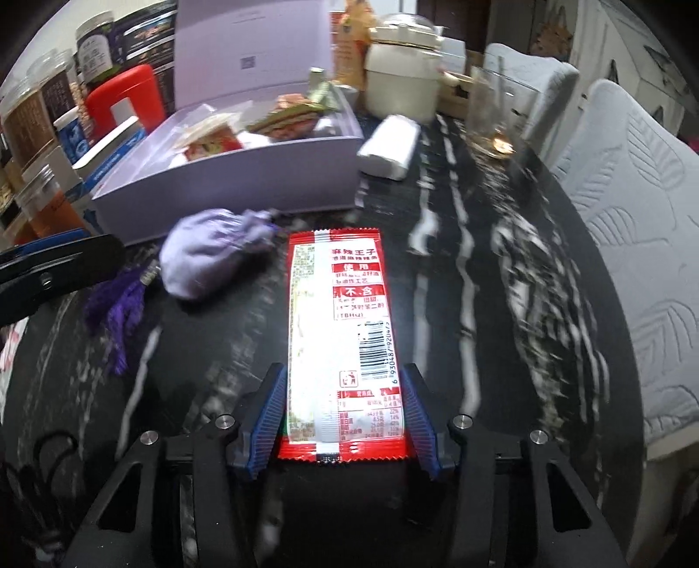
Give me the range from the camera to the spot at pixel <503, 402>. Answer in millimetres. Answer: 116 millimetres
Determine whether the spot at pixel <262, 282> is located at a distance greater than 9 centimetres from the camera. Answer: yes
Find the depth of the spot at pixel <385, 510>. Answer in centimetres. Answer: 9.1 centimetres
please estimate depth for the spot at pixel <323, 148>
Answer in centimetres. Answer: 15.3 centimetres
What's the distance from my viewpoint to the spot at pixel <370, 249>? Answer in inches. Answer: 6.1 inches
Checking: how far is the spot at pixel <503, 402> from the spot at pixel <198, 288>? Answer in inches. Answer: 7.1 inches
